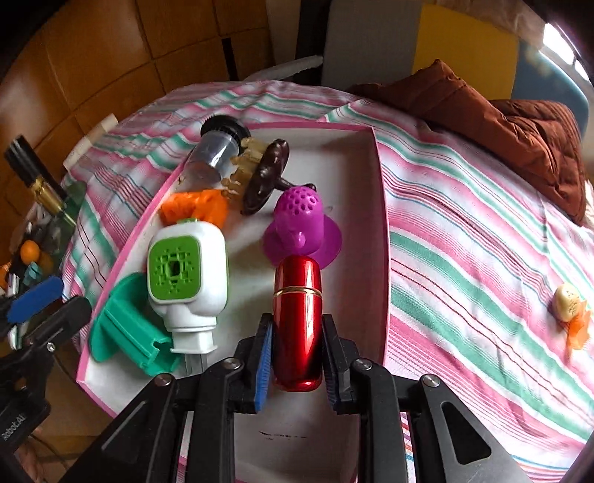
deeper object, the pink-rimmed white tray located at 382,223 vs the shiny red tube located at 297,320 - The pink-rimmed white tray.
deeper object, pixel 350,140 vs pixel 237,96 - Pixel 237,96.
deeper object, pixel 340,161 vs pixel 142,375 - Pixel 340,161.
deeper object, pixel 252,451 vs pixel 267,216 - Pixel 267,216.
